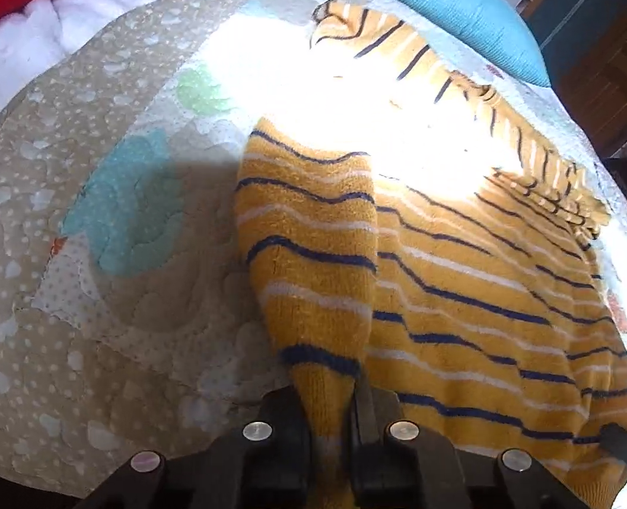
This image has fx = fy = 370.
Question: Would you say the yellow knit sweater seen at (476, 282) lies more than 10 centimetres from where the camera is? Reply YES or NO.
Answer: YES

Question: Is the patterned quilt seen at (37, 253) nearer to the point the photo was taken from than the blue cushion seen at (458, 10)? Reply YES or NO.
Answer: YES

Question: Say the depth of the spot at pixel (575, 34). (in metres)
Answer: 2.157 metres.

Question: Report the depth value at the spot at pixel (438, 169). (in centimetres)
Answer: The depth is 28.4 centimetres.

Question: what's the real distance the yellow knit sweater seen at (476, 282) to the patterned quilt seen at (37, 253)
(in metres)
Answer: It's about 0.246 metres.

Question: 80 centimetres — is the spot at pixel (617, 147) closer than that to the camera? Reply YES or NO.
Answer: NO

